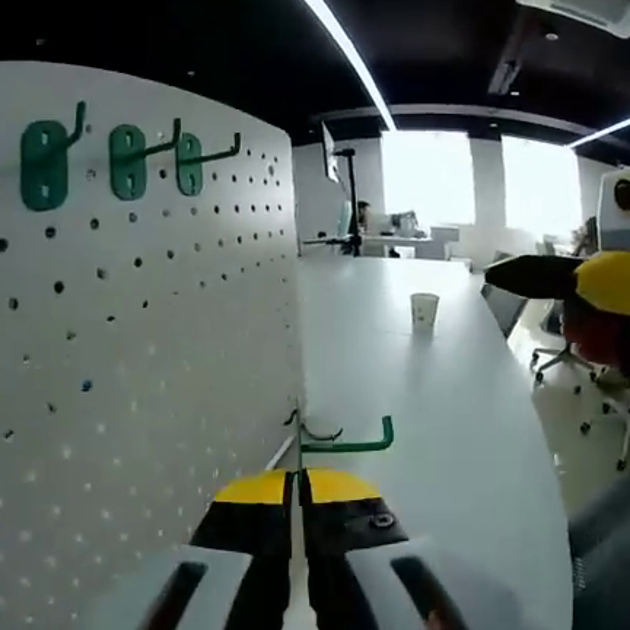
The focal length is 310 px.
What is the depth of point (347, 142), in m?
4.786
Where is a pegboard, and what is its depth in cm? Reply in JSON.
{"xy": [50, 381], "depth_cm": 11.1}
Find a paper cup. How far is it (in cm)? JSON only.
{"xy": [423, 301], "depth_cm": 66.9}
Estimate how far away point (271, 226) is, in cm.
28.9
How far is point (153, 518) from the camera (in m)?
0.171
